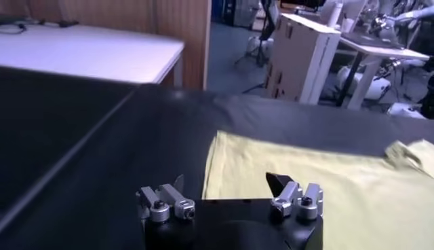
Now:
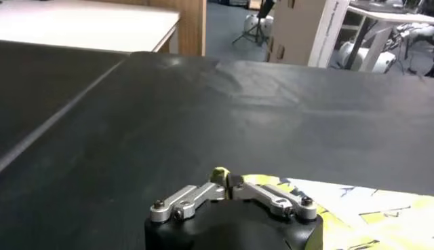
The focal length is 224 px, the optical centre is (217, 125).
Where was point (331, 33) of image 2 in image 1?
[323, 65]
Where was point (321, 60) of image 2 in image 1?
[315, 88]
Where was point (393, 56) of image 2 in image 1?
[388, 82]
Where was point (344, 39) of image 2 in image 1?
[342, 64]
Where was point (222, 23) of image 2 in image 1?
[225, 44]
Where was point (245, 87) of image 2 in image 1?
[237, 122]
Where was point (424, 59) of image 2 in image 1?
[419, 85]
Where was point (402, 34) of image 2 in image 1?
[394, 63]
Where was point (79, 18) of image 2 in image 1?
[94, 47]
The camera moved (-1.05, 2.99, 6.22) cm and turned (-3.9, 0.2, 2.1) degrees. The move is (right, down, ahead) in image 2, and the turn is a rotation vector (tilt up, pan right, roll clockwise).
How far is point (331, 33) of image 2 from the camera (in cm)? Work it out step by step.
In image 1: (323, 65)
Lens distortion: small
Without the rotation = (323, 65) rotated by (3.9, -0.2, -2.1) degrees = (322, 44)
Parallax in y = 44 - 33 = 11 px
Pixels from centre = 44 - 125 = -81 px
Depth = (focal length * move down - pixels from centre * move ahead) / parallax = (224 * 2.99 - (-81) * 6.22) / 11 = (669.76 - (-503.82)) / 11 = 1173.58 / 11 = 106.7 cm
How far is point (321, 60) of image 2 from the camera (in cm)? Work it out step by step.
In image 1: (315, 88)
Lens distortion: small
Without the rotation = (315, 88) rotated by (3.9, -0.2, -2.1) degrees = (314, 69)
Parallax in y = 69 - 60 = 9 px, too small to triangulate
Depth by eye ~ 112.6 cm
